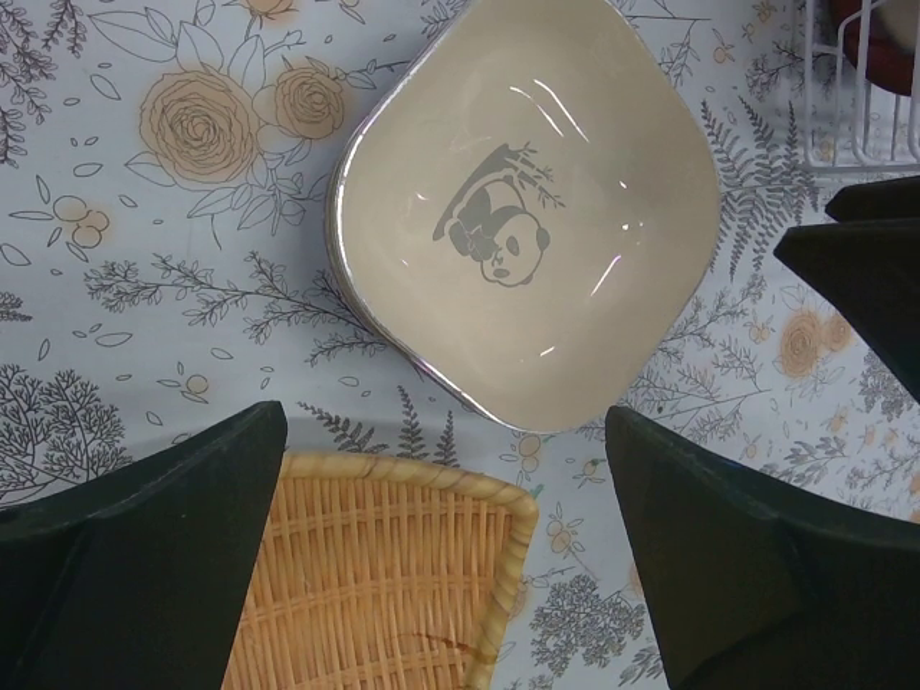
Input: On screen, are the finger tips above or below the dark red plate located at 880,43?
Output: Below.
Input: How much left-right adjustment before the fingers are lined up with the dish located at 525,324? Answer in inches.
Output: Right: 1.3 inches.
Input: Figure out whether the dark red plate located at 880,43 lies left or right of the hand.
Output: Right.
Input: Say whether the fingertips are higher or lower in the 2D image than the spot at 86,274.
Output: Lower.
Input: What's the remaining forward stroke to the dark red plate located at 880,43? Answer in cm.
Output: 22.7 centimetres.
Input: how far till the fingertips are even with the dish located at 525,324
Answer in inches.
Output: 3.3 inches.
